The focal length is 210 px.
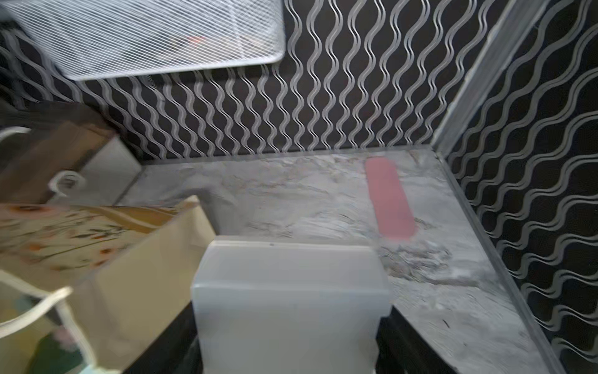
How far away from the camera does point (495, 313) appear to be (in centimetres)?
37.5

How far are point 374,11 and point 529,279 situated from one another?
56.4 centimetres

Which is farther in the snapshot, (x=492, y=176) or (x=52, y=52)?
(x=492, y=176)

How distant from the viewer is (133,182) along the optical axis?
642 mm

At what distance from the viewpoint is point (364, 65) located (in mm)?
530

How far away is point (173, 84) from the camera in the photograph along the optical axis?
0.534 meters

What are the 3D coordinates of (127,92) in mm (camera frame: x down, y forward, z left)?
(-221, 538, 420)

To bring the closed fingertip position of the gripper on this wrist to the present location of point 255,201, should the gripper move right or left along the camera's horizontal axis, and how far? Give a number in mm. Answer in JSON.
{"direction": "left", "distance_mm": 97}

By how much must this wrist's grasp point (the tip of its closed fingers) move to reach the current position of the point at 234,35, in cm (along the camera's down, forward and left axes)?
(-28.4, 25.8, 9.7)

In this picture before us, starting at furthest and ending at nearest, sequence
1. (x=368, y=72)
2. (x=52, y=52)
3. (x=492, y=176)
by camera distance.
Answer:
(x=368, y=72), (x=492, y=176), (x=52, y=52)

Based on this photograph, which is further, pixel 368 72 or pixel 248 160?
pixel 248 160

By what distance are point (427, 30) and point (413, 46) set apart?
1.38 inches

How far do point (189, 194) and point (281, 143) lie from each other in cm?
31.1

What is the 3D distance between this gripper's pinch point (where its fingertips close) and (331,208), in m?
0.445

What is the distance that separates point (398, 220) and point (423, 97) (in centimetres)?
34.3

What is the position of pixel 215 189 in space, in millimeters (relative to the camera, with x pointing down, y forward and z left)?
(14, 598, 217)

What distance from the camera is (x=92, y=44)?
0.336 m

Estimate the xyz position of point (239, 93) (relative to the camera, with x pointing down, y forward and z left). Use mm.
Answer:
(-227, 566, 139)

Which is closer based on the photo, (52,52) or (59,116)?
(52,52)

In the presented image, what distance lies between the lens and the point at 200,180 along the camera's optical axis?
0.623 metres

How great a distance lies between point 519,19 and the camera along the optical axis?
37.1 cm

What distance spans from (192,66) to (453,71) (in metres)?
0.599

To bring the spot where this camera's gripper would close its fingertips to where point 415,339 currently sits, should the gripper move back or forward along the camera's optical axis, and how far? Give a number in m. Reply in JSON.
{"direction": "back", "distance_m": 0.029}

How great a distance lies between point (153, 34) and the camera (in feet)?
1.088

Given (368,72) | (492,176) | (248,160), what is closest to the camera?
(492,176)

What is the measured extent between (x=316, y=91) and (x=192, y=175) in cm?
43.1

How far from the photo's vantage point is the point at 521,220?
1.262 feet
